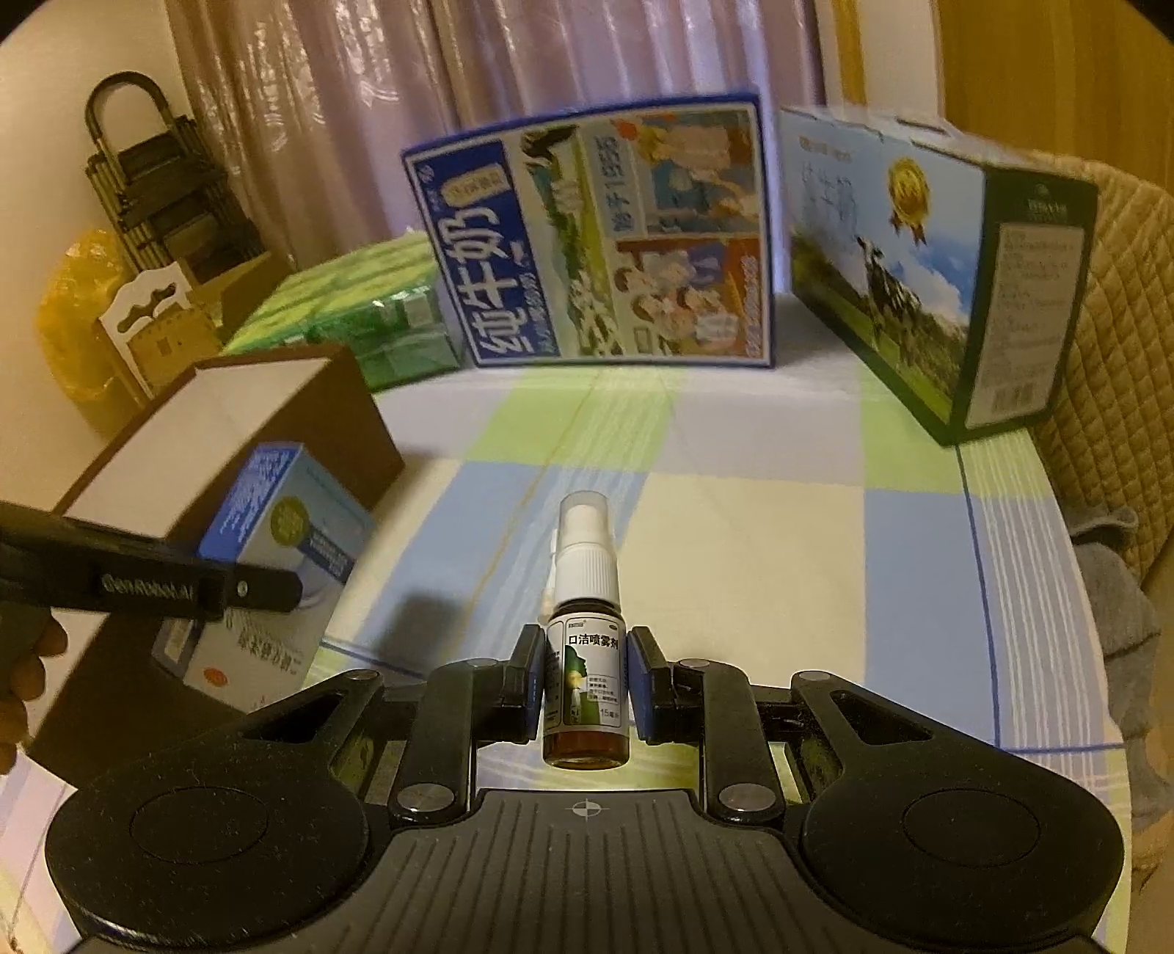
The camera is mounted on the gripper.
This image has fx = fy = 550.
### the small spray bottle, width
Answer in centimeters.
1.9 cm

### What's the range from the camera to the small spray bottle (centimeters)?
10.9 cm

